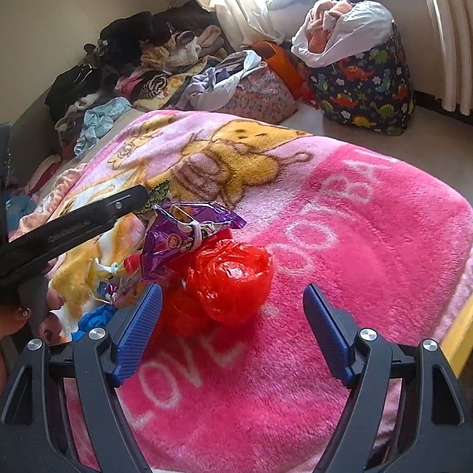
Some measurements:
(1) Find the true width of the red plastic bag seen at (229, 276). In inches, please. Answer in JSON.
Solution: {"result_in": 2}
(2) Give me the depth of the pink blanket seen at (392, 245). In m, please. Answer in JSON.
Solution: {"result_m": 0.15}
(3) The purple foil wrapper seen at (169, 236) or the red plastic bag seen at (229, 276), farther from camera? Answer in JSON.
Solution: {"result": "purple foil wrapper"}
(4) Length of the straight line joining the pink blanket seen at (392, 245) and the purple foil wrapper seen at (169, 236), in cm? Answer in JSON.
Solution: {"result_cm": 17}
